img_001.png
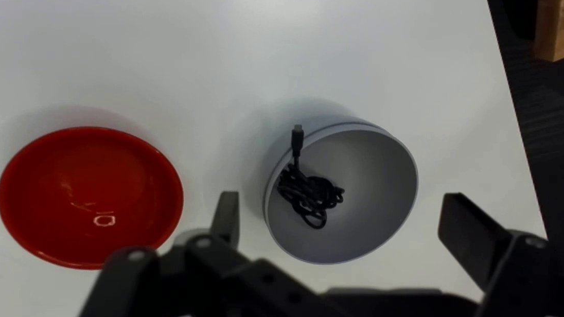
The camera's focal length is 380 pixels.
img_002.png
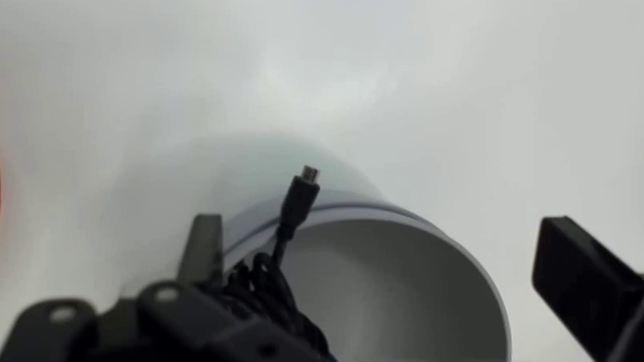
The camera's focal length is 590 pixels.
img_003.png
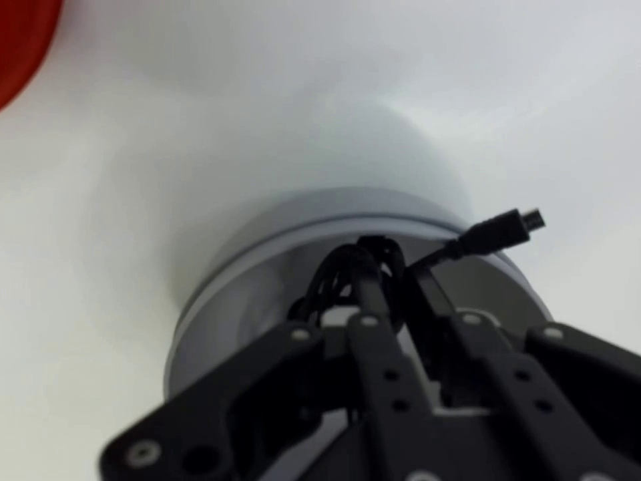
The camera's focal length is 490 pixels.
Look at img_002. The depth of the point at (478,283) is 287 millimetres.
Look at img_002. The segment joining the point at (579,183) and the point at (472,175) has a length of 78 millimetres.
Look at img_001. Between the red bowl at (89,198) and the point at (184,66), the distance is 178 millimetres.
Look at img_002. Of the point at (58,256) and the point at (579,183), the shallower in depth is the point at (58,256).
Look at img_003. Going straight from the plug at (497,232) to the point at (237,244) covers 142 millimetres.
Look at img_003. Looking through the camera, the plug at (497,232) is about 167 millimetres away.
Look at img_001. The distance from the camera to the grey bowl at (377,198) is 463 millimetres.
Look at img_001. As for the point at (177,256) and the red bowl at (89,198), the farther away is the red bowl at (89,198).
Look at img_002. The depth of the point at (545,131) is 371 millimetres.
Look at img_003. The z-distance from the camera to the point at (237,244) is 263 millimetres.
